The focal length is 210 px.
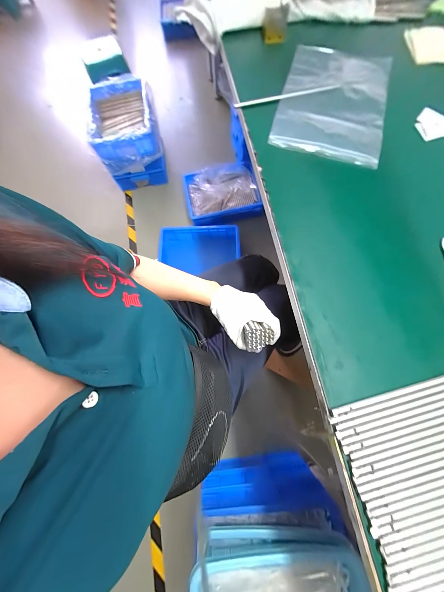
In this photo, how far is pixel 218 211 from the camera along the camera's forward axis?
1109 millimetres

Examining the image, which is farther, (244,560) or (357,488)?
(244,560)

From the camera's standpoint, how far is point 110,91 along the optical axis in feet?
3.377

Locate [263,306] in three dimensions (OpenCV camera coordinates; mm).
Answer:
(71, 19, 359)

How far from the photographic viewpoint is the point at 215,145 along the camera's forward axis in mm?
1456

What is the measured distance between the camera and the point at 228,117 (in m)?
1.383

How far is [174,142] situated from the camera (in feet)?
4.968

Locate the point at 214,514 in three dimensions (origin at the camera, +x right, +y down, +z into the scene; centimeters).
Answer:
(-2.2, 61.4, 58.6)

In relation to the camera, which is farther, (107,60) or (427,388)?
(107,60)

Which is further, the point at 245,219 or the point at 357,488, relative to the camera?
the point at 245,219

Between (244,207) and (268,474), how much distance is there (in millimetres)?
1159

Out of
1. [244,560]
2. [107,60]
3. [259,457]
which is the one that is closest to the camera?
[244,560]

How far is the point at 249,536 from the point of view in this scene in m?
0.508

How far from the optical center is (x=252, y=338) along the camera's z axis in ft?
1.045

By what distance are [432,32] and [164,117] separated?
1.486 metres

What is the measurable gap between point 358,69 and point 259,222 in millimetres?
793

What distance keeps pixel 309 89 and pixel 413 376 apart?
546 millimetres

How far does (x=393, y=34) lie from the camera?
1.473 feet

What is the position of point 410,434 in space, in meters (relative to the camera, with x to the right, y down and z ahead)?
(0.227, 0.167, 0.250)

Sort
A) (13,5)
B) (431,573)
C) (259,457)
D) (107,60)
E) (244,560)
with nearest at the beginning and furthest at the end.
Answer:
1. (431,573)
2. (244,560)
3. (259,457)
4. (107,60)
5. (13,5)

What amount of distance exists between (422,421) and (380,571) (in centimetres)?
16.3

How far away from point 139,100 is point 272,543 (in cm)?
174.5

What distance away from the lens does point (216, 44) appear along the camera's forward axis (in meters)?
0.489
